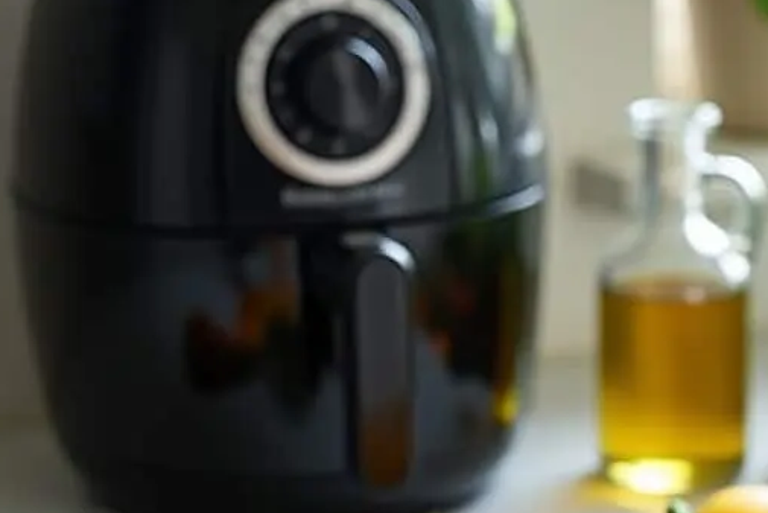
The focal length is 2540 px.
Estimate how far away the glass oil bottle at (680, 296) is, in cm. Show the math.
Edges: (692, 101), (660, 496)
True size ~ 26.8 cm
Size in pixels = sqrt((692 - 660)**2 + (496 - 101)**2) = 396 px
Depth = focal length * true size / size in pixels = 2540 * 26.8 / 396 = 171.9 cm
